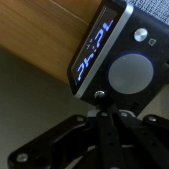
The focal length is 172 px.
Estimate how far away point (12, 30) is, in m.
0.210
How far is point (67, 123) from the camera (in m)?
0.115
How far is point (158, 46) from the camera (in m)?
0.144
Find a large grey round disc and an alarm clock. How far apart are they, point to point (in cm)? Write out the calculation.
Large grey round disc: pixel (131, 74), depth ≈ 15.4 cm
Alarm clock: pixel (103, 70), depth ≈ 15.8 cm
Offset in the image plane ≈ 2.5 cm
Depth offset = 15.8 - 15.4 = 0.4 cm
Distance = sqrt(offset in the image plane^2 + depth offset^2) = sqrt(2.5^2 + 0.4^2) = 2.5 cm
